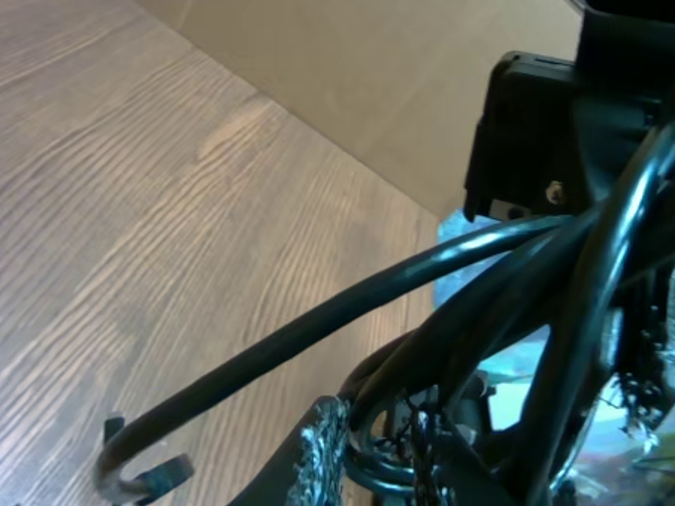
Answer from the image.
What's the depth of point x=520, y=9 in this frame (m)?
0.702 meters
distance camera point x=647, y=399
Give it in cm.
8.9 centimeters
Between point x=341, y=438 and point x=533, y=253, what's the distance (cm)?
4.4 centimeters
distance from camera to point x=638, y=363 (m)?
0.092 meters
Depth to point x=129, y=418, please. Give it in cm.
44.5 centimeters
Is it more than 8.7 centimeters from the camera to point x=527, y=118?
Yes
